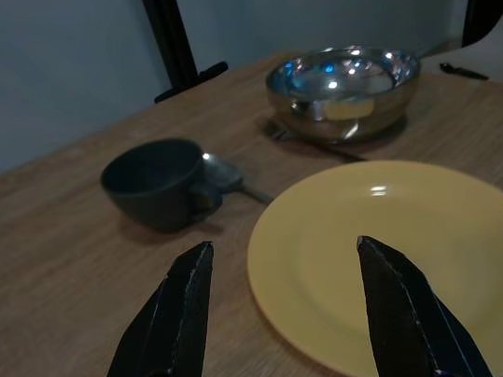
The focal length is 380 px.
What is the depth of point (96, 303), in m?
0.312
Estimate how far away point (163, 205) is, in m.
0.326
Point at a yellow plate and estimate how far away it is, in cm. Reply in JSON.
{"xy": [482, 249], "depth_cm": 28.2}
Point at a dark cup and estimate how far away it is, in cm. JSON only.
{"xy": [158, 195], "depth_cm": 31.3}
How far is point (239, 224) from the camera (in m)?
0.360
